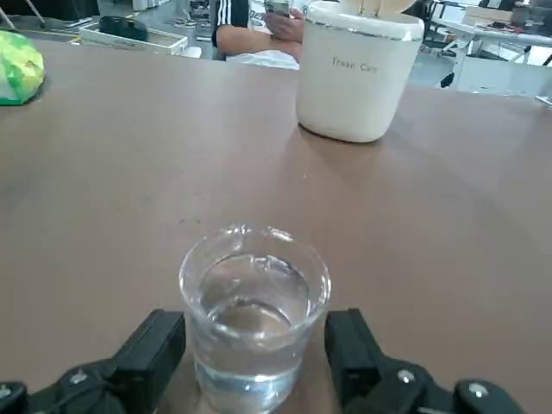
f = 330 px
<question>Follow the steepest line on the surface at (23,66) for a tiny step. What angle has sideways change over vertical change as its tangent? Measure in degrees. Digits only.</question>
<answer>36</answer>
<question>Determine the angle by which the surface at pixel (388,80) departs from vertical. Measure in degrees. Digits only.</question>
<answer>6</answer>
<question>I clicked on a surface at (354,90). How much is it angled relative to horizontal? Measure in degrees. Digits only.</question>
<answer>85</answer>
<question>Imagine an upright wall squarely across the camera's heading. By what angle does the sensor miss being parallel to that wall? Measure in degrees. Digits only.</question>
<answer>36</answer>
